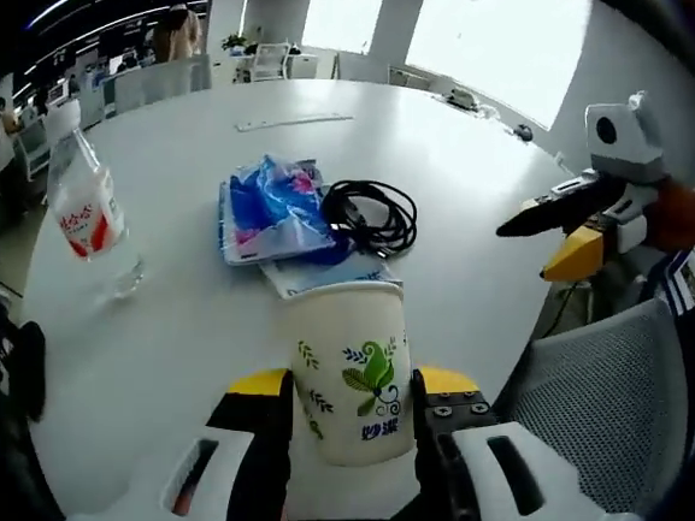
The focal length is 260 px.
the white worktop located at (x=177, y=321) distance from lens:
17.2 cm
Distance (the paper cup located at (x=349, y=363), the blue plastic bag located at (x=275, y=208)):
16.0 cm
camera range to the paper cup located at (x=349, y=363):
9.3 cm
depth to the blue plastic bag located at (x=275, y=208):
21.2 cm
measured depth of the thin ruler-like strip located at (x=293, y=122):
49.0 cm
